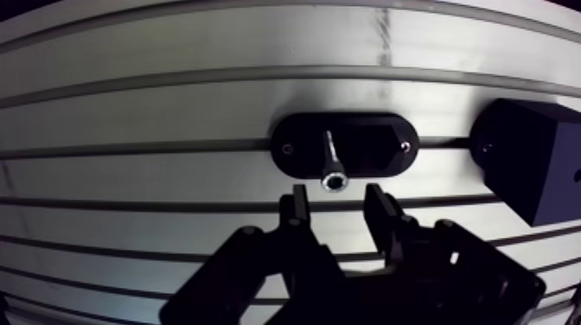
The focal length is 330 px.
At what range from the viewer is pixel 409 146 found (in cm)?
21.8

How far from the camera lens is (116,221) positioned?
0.261 meters

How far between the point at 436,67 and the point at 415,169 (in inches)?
3.07

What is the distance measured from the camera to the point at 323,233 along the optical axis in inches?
10.17

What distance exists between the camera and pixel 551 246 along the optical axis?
265 mm

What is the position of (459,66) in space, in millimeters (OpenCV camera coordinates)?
(131, -72, 206)

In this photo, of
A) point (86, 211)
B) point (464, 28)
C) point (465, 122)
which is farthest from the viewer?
point (86, 211)

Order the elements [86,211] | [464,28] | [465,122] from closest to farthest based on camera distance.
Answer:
[464,28]
[465,122]
[86,211]

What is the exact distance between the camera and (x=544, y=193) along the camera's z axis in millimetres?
164

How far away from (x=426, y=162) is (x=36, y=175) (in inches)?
13.22

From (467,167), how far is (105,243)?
0.320 metres

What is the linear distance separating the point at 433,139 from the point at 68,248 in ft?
1.147

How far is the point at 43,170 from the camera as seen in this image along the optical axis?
24.5 cm

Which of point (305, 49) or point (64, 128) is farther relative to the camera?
point (64, 128)

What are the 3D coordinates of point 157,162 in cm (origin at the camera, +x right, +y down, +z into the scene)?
(-9.1, -0.2, 23.9)

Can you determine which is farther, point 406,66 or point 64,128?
point 64,128

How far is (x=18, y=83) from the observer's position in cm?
21.6

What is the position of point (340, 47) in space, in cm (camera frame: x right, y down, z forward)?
(4.1, -7.8, 20.6)

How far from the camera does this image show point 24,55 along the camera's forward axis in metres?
0.207

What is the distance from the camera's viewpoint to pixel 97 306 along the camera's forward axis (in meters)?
0.304

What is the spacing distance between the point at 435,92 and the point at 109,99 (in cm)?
23.9

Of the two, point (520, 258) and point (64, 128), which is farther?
point (520, 258)

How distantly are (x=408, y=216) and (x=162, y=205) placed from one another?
19.5cm
